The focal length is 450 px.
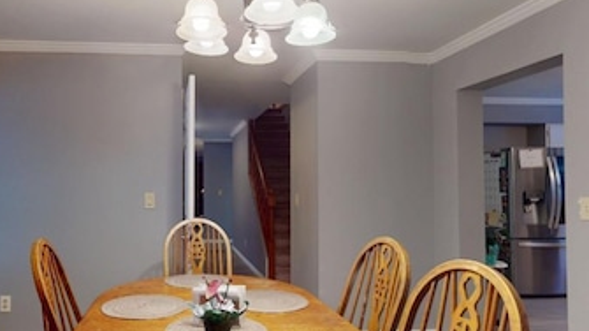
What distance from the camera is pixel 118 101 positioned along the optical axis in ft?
10.5

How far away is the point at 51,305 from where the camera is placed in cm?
146

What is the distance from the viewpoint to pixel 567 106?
109 inches

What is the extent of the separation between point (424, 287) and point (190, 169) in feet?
6.06

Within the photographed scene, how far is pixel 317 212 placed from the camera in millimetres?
3580

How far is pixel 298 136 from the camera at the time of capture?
427 cm

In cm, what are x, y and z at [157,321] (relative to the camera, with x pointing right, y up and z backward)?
(-47, -53, -146)

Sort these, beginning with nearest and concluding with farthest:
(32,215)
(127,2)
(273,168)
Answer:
1. (127,2)
2. (32,215)
3. (273,168)

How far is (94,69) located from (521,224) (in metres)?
4.56

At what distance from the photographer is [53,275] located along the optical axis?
1647mm

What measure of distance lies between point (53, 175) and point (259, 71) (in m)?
2.09

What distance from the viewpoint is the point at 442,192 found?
147 inches

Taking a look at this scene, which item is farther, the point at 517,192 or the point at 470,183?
the point at 517,192

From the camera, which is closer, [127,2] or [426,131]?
[127,2]

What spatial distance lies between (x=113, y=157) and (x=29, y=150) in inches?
24.3

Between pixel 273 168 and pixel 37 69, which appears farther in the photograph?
pixel 273 168

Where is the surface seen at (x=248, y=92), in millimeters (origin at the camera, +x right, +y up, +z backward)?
(-555, 822, -5091)

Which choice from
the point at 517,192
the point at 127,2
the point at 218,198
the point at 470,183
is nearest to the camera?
the point at 127,2

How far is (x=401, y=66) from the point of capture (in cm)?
383

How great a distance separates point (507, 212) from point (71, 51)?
4625 millimetres

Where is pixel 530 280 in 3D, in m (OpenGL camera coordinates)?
(2.42, -1.24, -5.32)

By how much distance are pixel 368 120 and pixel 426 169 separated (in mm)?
609

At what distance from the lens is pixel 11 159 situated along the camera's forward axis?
295cm
